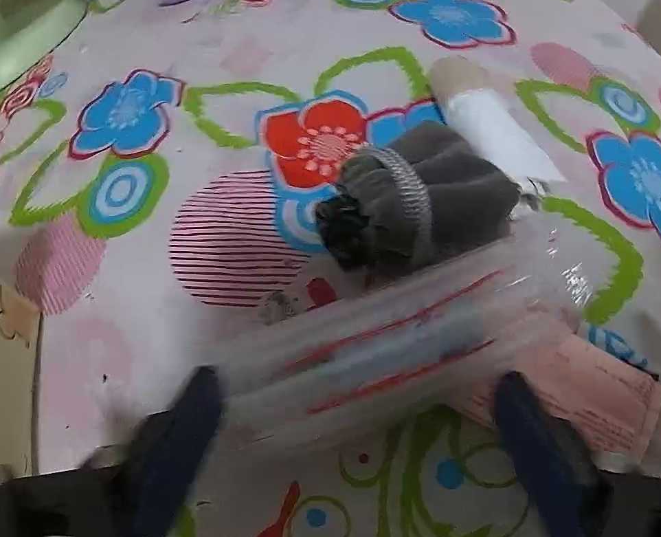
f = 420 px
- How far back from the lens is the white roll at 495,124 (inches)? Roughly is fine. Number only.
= 6
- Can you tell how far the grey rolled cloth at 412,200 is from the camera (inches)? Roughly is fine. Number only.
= 5
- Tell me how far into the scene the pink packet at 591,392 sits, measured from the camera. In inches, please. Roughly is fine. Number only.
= 4
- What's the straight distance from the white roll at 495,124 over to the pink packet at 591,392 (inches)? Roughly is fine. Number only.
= 4
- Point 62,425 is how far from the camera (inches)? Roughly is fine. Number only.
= 5
